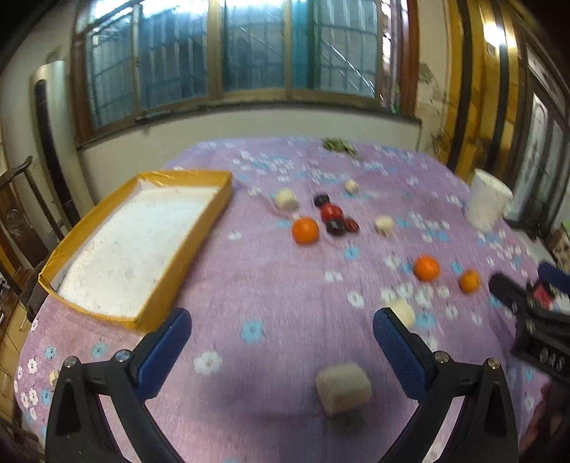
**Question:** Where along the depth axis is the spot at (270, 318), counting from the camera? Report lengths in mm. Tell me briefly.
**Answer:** Estimated at 198mm.

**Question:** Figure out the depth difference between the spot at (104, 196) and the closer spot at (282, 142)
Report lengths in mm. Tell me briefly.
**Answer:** Just about 818mm.

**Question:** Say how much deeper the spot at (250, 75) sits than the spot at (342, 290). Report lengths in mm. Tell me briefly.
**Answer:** Around 901mm deeper.

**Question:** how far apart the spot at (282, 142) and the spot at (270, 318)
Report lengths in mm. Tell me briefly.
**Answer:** Best guess: 611mm.

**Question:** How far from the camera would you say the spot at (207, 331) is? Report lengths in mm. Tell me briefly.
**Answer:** 185mm from the camera.

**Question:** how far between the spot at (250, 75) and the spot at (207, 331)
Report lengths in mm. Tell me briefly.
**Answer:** Somewhere around 1531mm.

